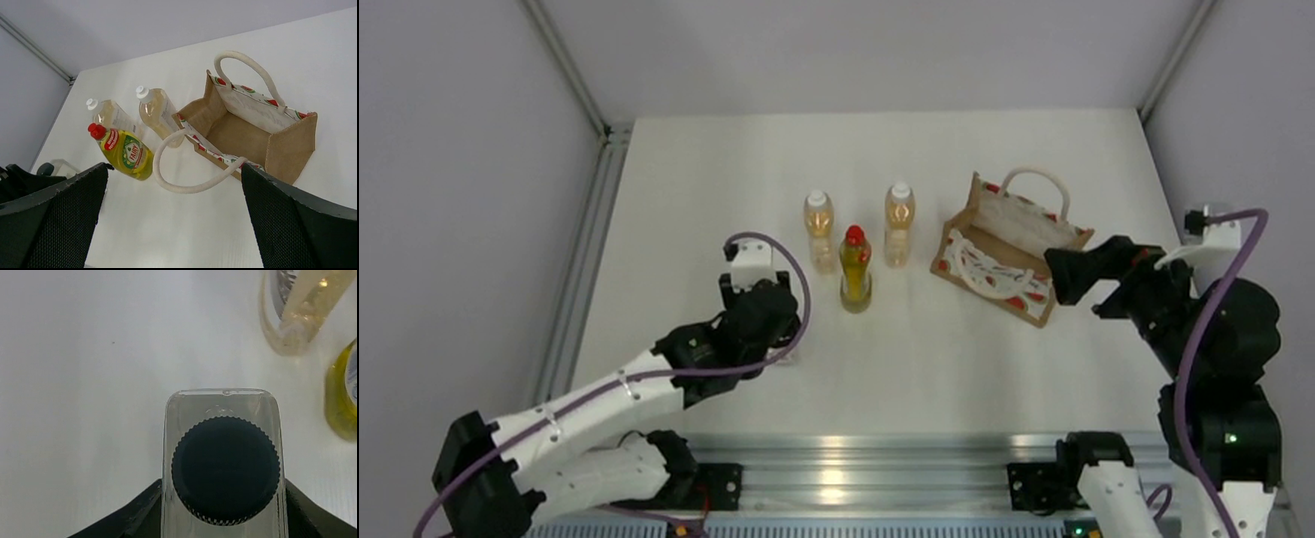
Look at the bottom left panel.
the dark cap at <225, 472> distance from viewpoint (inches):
4
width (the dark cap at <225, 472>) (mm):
34
